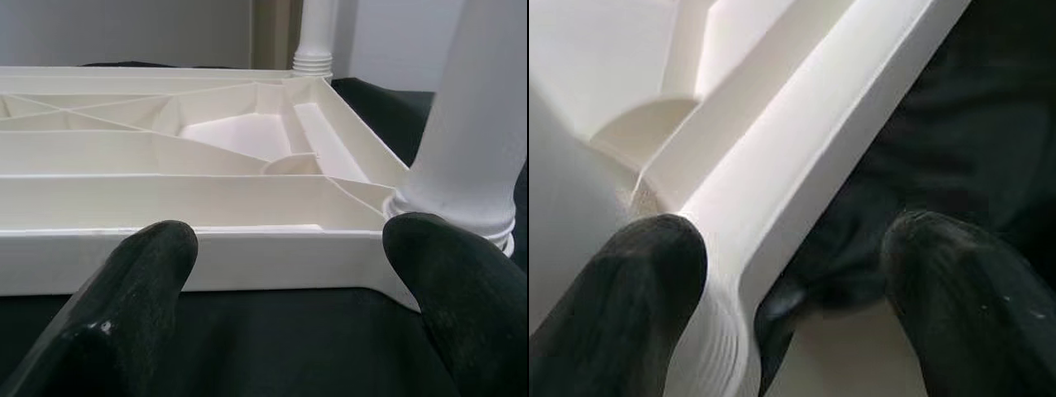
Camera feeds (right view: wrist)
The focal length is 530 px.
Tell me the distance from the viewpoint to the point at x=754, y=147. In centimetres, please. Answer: 16.2cm
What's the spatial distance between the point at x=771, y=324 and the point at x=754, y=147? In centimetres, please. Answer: 5.8cm
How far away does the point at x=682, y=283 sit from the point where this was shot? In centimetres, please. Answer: 8.6cm
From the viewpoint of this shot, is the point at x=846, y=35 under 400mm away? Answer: yep
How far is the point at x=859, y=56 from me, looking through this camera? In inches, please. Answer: 6.9in
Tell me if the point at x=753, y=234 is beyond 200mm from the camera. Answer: nope
